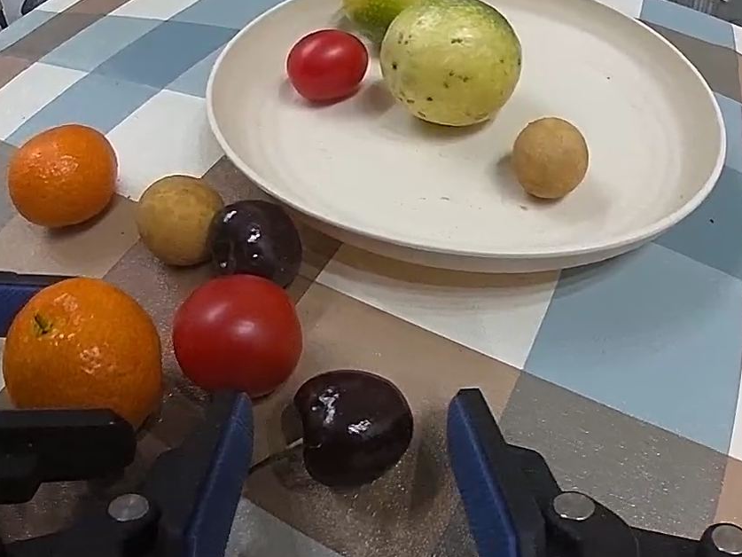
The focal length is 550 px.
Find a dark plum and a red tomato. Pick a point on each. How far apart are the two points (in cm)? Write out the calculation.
Dark plum: pixel (354, 439), depth ~ 12.2 cm
Red tomato: pixel (238, 333), depth ~ 13.0 cm
Difference across the image ~ 3.6 cm
Depth difference = 13.0 - 12.2 = 0.8 cm
Distance = sqrt(difference across the image**2 + depth difference**2) = sqrt(3.6**2 + 0.8**2) = 3.7 cm
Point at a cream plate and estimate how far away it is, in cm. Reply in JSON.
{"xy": [660, 189], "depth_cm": 18.2}
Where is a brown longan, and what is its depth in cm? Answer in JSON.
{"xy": [178, 218], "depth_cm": 16.8}
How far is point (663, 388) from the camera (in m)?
0.142
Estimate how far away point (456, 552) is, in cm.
12.1
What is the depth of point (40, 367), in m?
0.117
